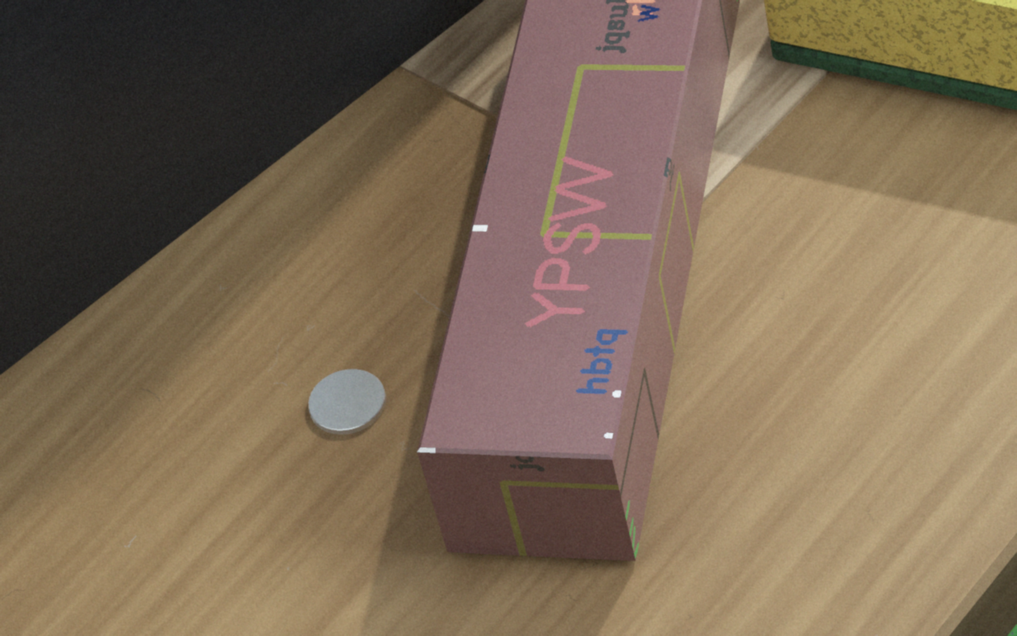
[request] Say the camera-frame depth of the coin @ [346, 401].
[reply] Approximately 82.1 cm.
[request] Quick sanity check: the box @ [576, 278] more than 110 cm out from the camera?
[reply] No.
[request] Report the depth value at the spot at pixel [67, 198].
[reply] Approximately 83.1 cm.
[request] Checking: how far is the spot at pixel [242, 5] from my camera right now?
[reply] Approximately 83.9 cm.
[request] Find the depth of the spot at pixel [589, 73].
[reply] Approximately 82.4 cm.
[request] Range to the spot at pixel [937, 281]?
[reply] Approximately 81.7 cm.
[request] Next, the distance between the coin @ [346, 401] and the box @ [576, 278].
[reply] Approximately 7.2 cm.
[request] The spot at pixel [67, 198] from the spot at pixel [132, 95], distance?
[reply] Approximately 2.9 cm.
